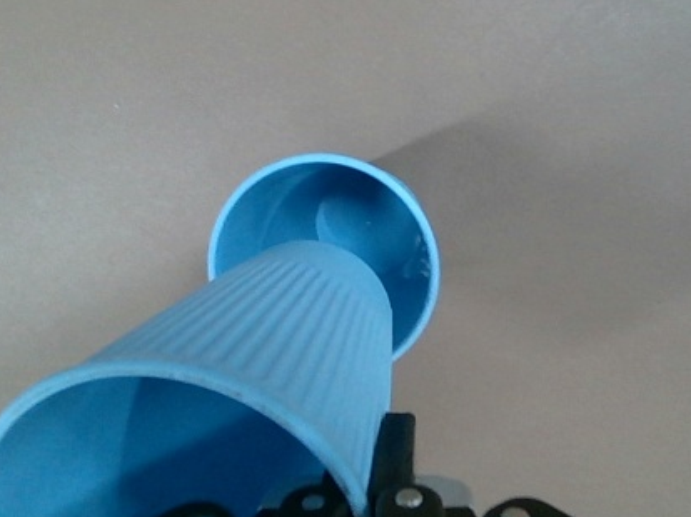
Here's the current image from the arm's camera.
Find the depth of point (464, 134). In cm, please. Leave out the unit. 31.3
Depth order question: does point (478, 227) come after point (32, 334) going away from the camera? No.
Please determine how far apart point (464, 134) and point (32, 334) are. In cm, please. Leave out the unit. 25.9
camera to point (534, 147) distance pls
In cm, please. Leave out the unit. 30.8
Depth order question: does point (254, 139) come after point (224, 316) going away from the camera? Yes.
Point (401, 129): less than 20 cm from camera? No.
